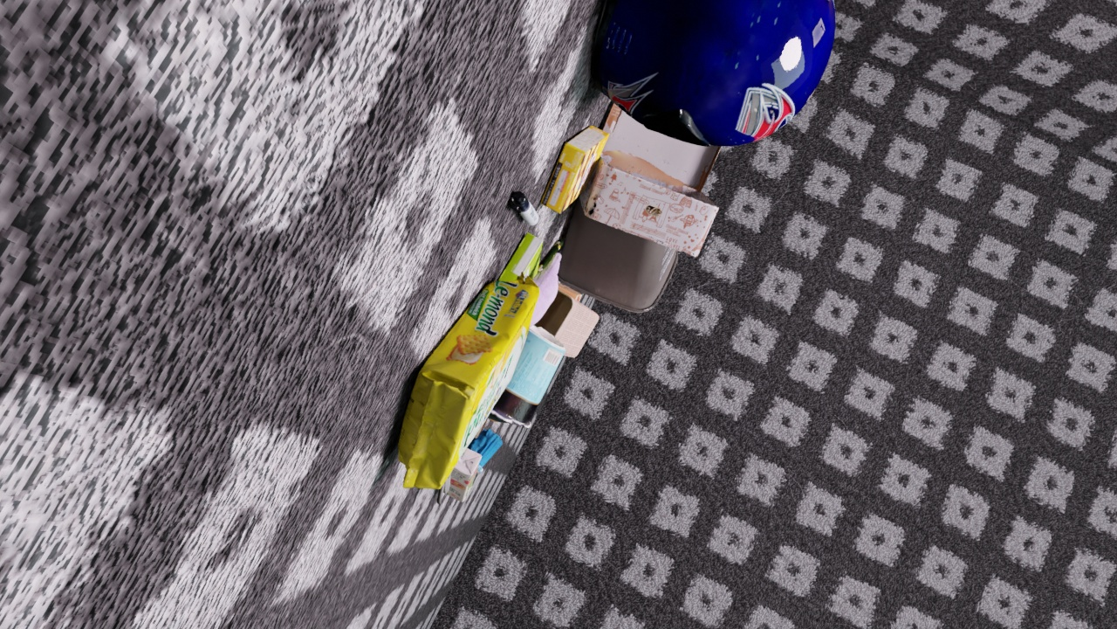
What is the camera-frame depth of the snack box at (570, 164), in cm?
105.0
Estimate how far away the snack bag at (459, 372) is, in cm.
89.7
